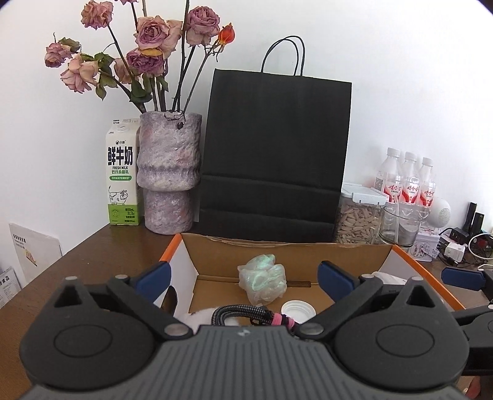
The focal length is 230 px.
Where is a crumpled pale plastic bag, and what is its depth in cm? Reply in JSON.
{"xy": [263, 281], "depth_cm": 25.8}
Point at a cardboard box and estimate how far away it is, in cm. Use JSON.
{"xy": [277, 250], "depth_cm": 30.4}
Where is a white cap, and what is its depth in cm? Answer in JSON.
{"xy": [297, 309], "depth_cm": 24.8}
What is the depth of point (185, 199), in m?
0.454
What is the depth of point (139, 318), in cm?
6.4
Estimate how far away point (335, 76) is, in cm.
43.7
